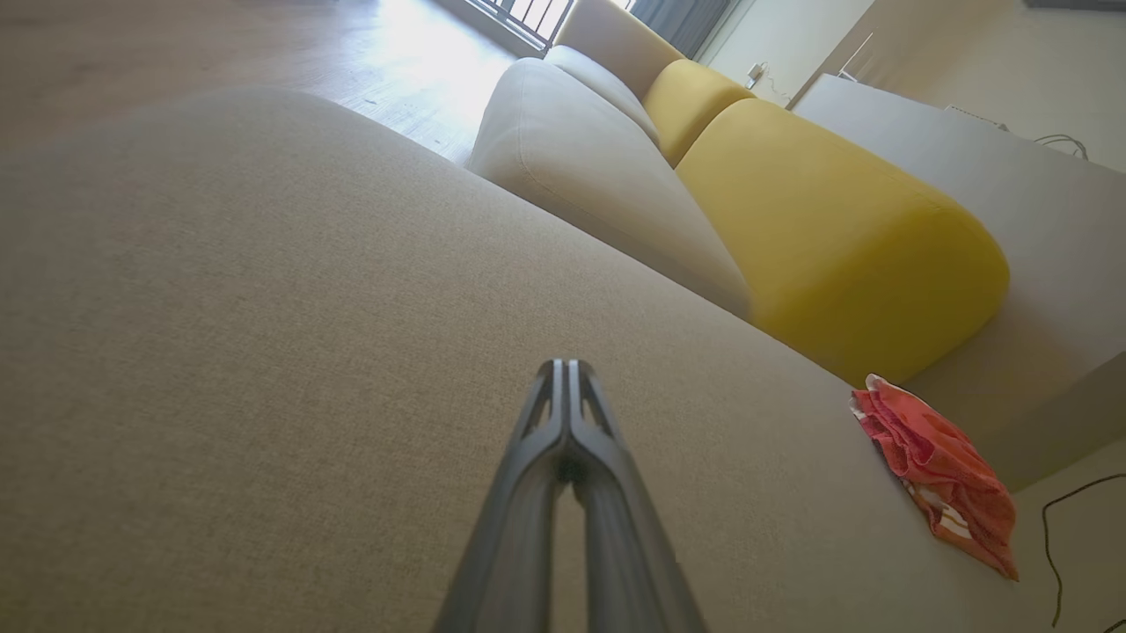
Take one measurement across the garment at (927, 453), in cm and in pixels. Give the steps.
Actual size ~ 27.9 cm
Edges: (870, 374), (1018, 579)
Apparent size = sqrt((1018 - 870)**2 + (579 - 374)**2) = 253 px
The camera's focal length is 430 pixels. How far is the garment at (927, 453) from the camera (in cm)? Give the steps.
Depth = focal length * actual size / apparent size = 430 * 27.9 / 253 = 47.4 cm
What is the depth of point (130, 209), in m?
0.213
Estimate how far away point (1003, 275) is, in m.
0.721
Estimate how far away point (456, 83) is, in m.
1.981
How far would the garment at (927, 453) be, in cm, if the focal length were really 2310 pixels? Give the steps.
Depth = focal length * actual size / apparent size = 2310 * 27.9 / 253 = 254.7 cm
